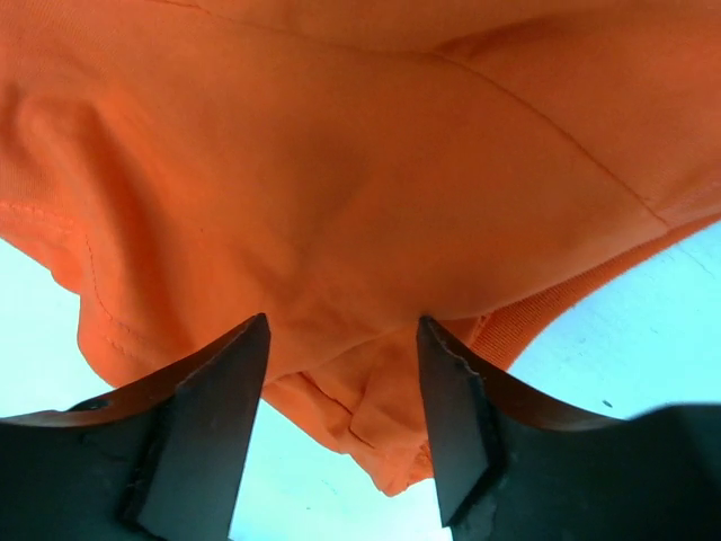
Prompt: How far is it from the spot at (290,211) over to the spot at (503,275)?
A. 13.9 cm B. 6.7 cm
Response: B. 6.7 cm

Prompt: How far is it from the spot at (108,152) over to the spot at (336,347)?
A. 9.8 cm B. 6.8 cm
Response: A. 9.8 cm

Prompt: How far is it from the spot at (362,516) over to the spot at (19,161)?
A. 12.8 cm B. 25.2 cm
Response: B. 25.2 cm

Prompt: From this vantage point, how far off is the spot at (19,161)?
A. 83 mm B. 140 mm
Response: B. 140 mm

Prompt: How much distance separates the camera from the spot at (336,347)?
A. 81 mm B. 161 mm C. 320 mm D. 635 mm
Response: B. 161 mm

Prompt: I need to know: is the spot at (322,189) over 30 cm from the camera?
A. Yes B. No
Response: B. No

